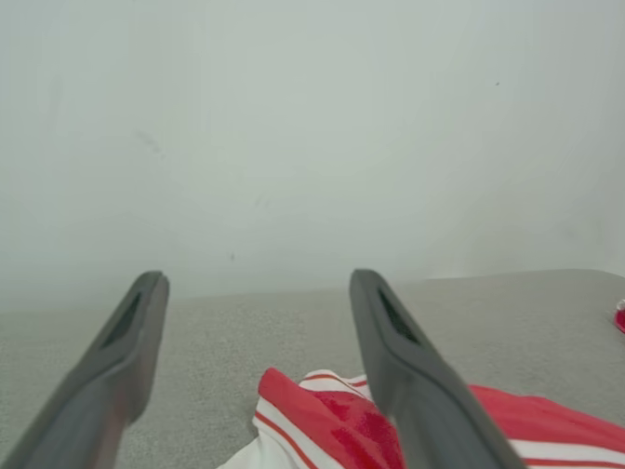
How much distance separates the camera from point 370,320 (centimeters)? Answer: roughly 9.0 centimetres
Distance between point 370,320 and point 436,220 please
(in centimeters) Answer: roughly 76.9 centimetres
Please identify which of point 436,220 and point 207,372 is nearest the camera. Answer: point 207,372
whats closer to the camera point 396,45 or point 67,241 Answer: point 67,241
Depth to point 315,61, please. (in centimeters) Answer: roughly 60.0 centimetres
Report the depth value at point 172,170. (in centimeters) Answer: roughly 57.5 centimetres
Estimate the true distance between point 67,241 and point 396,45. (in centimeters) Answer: roughly 51.5 centimetres
